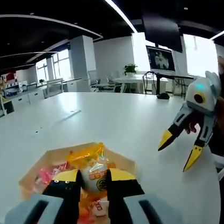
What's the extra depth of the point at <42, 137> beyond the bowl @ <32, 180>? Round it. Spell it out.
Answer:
nineteen centimetres
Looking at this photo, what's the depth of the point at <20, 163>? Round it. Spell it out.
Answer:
twenty centimetres
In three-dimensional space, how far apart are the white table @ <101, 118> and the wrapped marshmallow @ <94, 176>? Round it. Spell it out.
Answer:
thirty-eight centimetres
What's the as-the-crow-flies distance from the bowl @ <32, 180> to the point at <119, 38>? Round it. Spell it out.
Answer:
five hundred six centimetres
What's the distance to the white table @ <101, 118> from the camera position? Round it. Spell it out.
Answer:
forty-six centimetres
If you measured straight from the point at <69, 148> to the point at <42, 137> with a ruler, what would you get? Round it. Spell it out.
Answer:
seventeen centimetres
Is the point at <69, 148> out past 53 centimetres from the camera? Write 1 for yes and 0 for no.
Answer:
0
